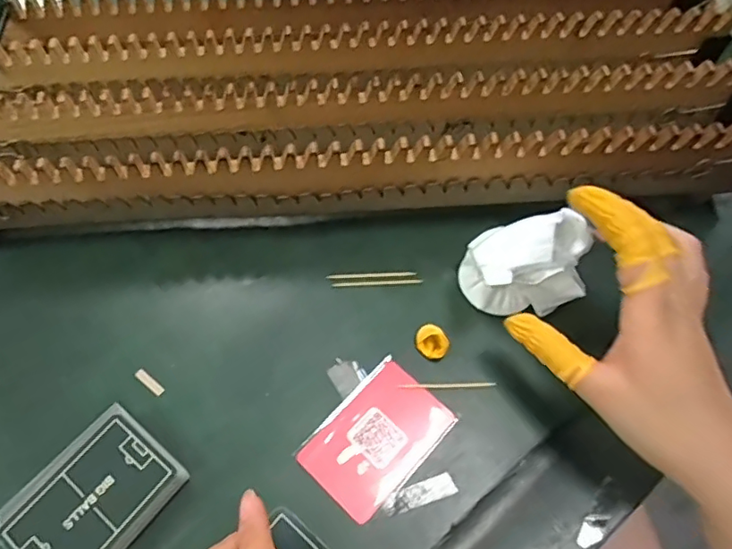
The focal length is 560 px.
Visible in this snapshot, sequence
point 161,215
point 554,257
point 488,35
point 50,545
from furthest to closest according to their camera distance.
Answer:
point 488,35 → point 161,215 → point 554,257 → point 50,545

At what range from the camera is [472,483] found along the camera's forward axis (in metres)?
0.329

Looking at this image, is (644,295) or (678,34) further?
(678,34)

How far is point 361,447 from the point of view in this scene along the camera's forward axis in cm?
33.2

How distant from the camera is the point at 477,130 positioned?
0.415 m

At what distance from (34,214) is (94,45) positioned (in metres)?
0.129

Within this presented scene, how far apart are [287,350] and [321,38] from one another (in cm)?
22.7

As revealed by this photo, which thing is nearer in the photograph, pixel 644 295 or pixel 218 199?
pixel 644 295

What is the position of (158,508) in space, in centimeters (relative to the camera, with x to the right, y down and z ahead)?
(-11.5, 12.9, 29.9)

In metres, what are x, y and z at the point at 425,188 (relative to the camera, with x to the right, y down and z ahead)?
(0.040, -0.059, 0.383)

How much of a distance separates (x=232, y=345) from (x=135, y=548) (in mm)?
127

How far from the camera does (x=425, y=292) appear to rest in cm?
38.8

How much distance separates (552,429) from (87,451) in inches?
10.93

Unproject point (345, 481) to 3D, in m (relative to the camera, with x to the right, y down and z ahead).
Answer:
(-0.012, 0.120, 0.322)

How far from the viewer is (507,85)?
389mm

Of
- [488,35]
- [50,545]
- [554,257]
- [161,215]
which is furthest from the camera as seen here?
[488,35]

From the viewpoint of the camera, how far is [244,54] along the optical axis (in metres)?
0.402

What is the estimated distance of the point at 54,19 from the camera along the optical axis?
411mm

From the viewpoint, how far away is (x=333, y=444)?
1.087ft

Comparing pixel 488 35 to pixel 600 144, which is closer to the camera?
pixel 600 144

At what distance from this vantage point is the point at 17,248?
387 mm

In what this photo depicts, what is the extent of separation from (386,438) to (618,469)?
0.143m

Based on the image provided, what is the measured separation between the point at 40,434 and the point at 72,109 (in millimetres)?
212
